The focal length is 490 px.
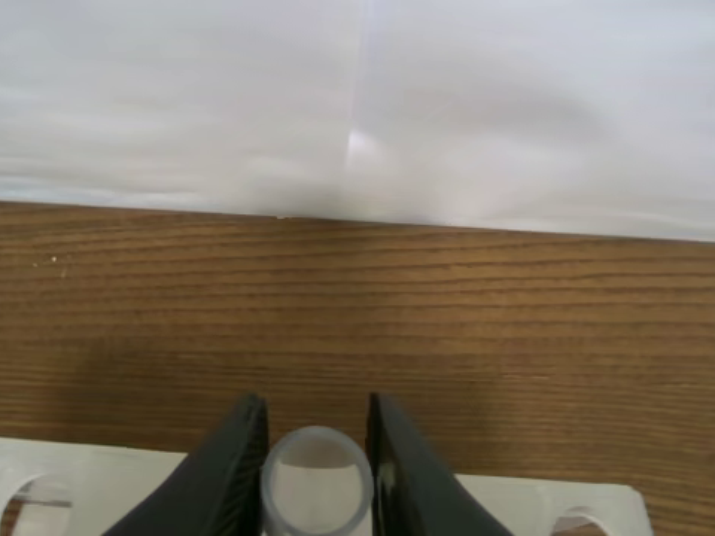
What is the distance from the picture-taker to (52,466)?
0.351ft

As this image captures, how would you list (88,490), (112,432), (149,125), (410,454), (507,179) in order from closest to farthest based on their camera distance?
(410,454)
(88,490)
(112,432)
(149,125)
(507,179)

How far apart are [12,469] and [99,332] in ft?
0.413

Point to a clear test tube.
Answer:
(318, 480)

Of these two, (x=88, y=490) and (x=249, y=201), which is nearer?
(x=88, y=490)

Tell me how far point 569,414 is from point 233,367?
15.3cm

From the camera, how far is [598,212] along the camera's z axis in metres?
0.273

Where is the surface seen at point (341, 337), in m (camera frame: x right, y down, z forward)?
(-0.008, 0.033, 0.234)

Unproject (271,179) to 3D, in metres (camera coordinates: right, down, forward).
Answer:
(-0.045, -0.046, 0.251)

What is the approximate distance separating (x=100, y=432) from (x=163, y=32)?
0.167 meters

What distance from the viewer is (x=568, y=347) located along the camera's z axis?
9.59 inches

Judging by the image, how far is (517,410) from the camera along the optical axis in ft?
0.730

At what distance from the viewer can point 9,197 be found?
0.260 m

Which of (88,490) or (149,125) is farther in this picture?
(149,125)

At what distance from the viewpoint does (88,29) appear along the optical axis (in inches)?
7.24

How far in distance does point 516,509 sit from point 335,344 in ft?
0.419

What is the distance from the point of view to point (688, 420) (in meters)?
0.227

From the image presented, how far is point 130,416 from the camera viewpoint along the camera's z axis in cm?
20.2
